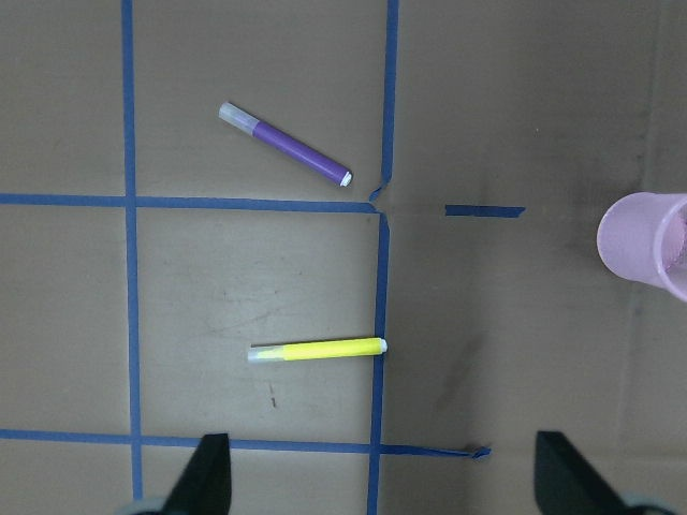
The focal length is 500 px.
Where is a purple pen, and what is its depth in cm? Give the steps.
Pixel: (232, 115)
Edge pixels: (220, 107), (350, 180)
Apparent size = sqrt((350 - 220)**2 + (180 - 107)**2) = 149 px
True size ~ 13.6 cm
Depth = focal length * true size / apparent size = 500 * 13.6 / 149 = 45.6 cm
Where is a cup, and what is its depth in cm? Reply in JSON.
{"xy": [642, 230], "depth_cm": 38.8}
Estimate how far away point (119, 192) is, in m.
0.469
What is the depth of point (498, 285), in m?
0.472
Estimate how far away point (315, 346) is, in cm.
47.5
